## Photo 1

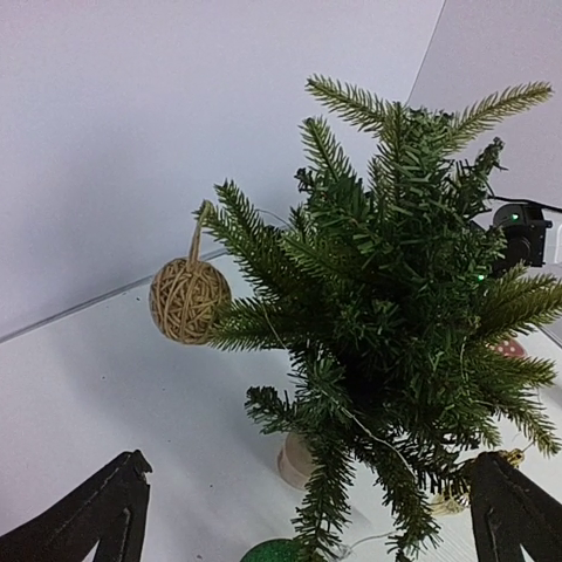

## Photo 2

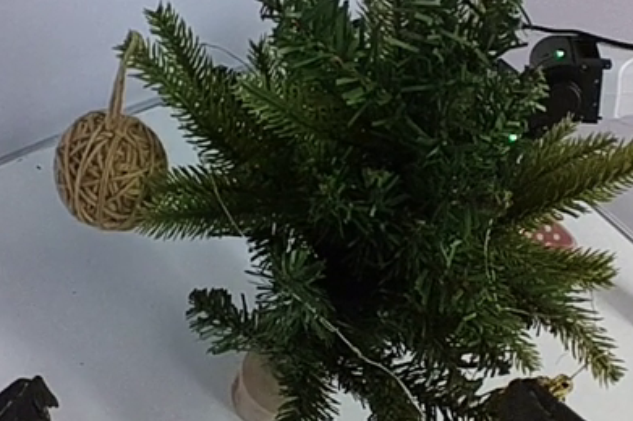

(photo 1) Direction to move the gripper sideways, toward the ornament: left.
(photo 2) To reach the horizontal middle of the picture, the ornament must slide right.
